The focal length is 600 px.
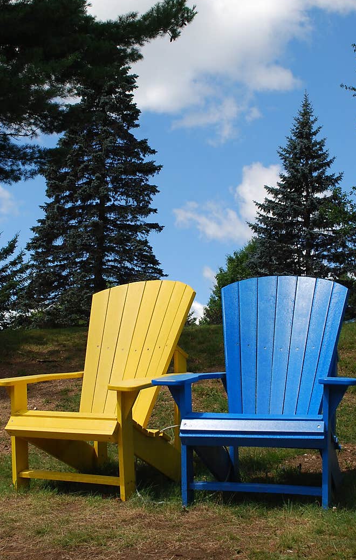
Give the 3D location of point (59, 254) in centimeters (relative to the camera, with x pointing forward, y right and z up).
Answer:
(1902, -375, 80)

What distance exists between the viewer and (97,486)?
12.1ft

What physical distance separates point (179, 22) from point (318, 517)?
9059 mm

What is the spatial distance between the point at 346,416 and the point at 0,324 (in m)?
12.7

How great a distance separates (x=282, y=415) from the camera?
3.06m

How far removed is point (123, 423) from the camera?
3214 mm

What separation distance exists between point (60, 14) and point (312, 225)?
46.6 ft

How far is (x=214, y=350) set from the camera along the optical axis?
25.9 feet

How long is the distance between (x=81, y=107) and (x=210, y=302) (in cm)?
2262

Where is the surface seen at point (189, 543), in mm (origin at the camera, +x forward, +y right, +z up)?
(2565, 50, -1132)

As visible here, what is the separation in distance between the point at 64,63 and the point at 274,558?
7.59 m

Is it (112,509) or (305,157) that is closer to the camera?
(112,509)

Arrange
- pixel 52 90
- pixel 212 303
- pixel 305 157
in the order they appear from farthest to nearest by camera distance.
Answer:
pixel 212 303
pixel 305 157
pixel 52 90

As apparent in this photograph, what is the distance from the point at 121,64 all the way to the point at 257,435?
339 inches

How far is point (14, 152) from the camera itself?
938 cm

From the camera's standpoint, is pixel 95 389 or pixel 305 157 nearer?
pixel 95 389

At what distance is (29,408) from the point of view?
236 inches

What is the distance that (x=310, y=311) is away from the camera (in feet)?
12.1

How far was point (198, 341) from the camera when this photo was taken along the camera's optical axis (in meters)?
8.41

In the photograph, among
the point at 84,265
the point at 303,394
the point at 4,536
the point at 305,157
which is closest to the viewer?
the point at 4,536

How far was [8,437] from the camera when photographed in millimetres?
5295

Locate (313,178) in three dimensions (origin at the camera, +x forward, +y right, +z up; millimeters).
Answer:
(21968, 4934, 3700)

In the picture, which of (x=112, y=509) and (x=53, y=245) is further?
(x=53, y=245)
